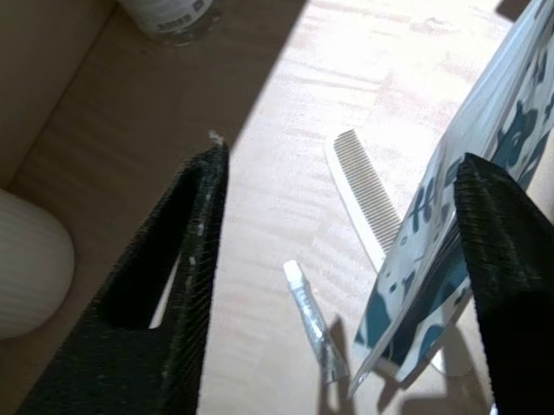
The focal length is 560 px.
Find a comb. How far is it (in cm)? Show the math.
Pixel: (366, 200)
Opposite edges: (346, 208), (384, 189)
Size in pixels = sqrt((384 - 346)^2 + (208 - 189)^2) = 42 px
Physical size: about 2.7 cm
Depth = focal length * physical size / size in pixels = 560 * 2.7 / 42 = 36.0 cm
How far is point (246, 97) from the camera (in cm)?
39.0
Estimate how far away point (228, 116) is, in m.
0.388
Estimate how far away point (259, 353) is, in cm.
33.0
